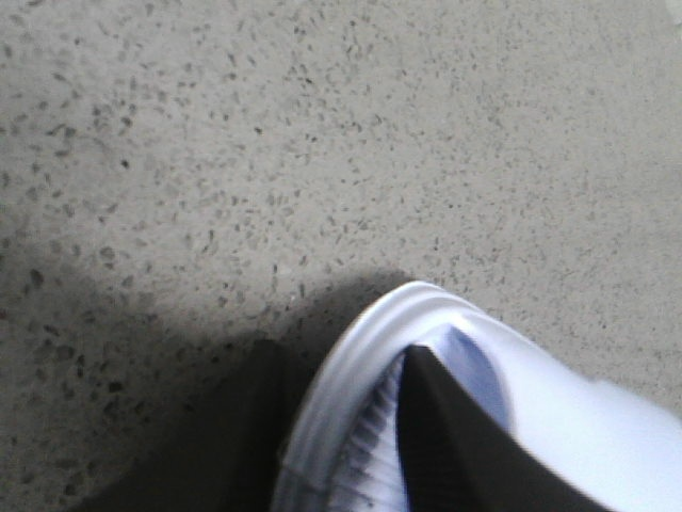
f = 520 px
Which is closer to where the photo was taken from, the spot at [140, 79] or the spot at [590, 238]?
the spot at [140, 79]
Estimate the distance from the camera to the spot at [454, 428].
3.2 inches
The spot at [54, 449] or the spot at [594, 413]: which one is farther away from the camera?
the spot at [594, 413]
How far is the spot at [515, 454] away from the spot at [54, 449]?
3.2 inches
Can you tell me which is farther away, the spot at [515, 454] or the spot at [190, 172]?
the spot at [190, 172]
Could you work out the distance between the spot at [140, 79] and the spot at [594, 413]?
6.8 inches
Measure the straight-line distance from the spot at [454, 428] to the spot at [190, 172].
3.1 inches
